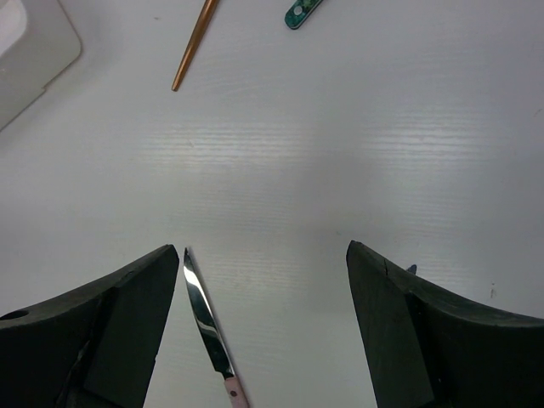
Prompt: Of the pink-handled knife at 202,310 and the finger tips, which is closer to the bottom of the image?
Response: The pink-handled knife at 202,310 is closer to the bottom edge than the finger tips.

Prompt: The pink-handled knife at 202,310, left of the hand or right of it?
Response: Pretty sure it's left.

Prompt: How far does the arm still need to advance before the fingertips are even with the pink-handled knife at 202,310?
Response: That'd be 1.4 in.

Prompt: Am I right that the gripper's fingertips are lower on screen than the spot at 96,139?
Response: Yes.

